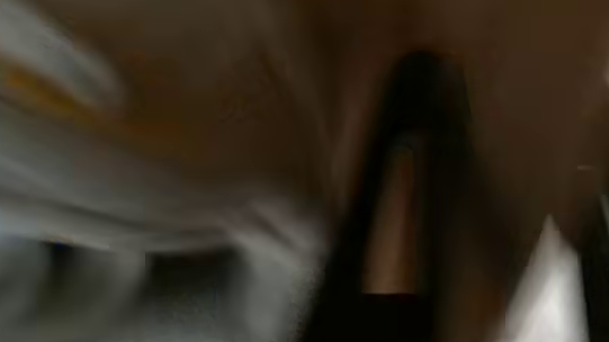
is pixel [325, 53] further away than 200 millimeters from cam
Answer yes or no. no
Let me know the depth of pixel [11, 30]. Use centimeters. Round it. 17 centimeters
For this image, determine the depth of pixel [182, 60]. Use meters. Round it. 0.18 meters
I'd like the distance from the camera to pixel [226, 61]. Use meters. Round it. 0.18 meters
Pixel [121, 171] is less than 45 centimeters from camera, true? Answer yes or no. yes
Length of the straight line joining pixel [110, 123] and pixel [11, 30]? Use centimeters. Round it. 3 centimeters
